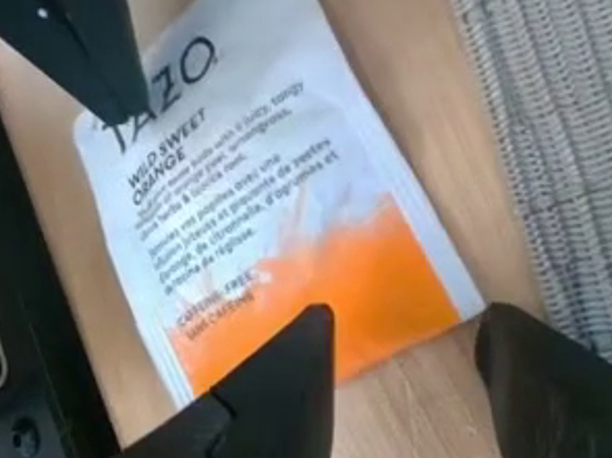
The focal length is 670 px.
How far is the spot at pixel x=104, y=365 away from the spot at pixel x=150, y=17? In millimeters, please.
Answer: 73 millimeters.
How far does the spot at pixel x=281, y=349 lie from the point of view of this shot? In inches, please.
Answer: 3.4 inches.
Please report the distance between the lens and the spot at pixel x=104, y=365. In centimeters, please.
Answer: 14.7 centimeters.
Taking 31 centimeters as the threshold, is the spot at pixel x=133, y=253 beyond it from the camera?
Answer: No.
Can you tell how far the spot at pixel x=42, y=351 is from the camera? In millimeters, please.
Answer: 151 millimeters.
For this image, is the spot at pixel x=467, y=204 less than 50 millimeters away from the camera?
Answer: No.
